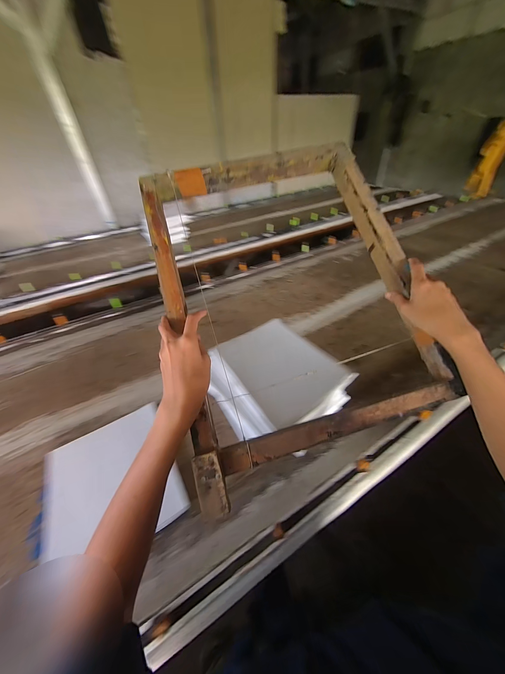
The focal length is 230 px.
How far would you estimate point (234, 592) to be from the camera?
36.3 centimetres

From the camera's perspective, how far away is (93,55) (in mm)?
1567

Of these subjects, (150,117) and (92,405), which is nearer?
(92,405)

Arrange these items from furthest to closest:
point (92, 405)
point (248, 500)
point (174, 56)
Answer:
point (174, 56), point (92, 405), point (248, 500)

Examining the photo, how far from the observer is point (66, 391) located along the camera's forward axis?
649 millimetres

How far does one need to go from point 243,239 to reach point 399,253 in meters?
1.196

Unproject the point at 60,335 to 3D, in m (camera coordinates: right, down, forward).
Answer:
(-0.699, -0.005, 0.852)

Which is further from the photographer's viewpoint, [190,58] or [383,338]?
[190,58]

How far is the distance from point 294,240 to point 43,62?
1919 mm

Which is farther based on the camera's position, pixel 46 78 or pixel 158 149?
pixel 158 149

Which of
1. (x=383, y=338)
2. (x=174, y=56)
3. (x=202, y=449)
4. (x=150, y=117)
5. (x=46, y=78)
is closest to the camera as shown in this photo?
(x=202, y=449)

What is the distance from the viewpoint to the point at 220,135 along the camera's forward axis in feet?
6.955

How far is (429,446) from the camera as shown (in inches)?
18.32

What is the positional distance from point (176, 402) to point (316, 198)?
2.294 meters

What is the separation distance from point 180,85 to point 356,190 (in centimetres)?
232.7

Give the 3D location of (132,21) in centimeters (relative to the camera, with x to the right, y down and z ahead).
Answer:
(-79.8, -209.4, 155.4)

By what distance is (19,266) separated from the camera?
1.378 m

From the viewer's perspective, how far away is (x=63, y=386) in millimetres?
654

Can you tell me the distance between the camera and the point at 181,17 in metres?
1.578

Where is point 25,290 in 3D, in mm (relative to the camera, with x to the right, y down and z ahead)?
(-1006, -204, 1038)

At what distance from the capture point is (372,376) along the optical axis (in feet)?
2.145

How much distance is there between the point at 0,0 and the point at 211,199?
146.7cm

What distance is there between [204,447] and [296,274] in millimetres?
954
